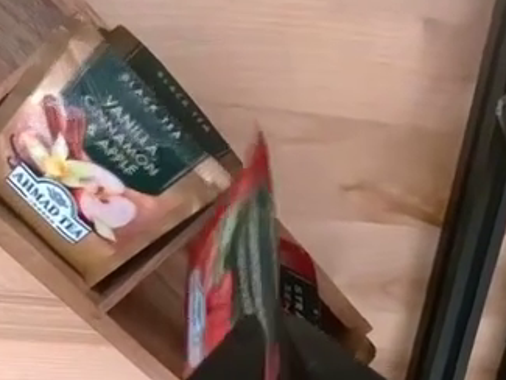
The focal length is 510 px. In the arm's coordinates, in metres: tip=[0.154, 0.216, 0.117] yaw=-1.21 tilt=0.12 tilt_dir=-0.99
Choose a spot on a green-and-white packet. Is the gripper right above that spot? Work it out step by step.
Green-and-white packet: at (103, 145)
Where the gripper would land: (218, 196)
Gap right in the image ~ -0.042 m
Gap up in the image ~ 0.033 m
Image right, in the arm's axes = (cos(yaw), sin(yaw)) = (cos(-1.21), sin(-1.21)) = (0.353, -0.936)
Image up, in the arm's axes = (-sin(yaw), cos(yaw)) = (0.936, 0.353)
Move = gap right * image right + gap up * image up = -0.042 * (0.353, -0.936) + 0.033 * (0.936, 0.353) = (0.016, 0.051) m
Target = tip + move = (0.154, 0.216) + (0.016, 0.051) = (0.170, 0.267) m
Distance to move = sqrt(0.016**2 + 0.051**2) = 0.053 m
Lined up (within 0.02 m)? 0.053 >= 0.02, so no
